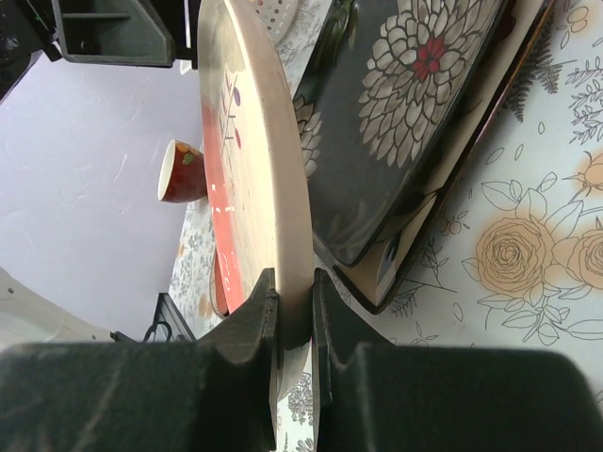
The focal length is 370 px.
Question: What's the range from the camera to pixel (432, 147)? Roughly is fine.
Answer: That's 0.21m.

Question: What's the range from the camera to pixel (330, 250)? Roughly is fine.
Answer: That's 0.27m.

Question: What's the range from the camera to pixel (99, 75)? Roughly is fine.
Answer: That's 0.73m.

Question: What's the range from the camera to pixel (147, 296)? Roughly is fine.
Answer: That's 0.85m.

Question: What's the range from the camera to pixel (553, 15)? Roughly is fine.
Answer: That's 0.19m.

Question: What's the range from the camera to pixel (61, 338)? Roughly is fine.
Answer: That's 0.45m.

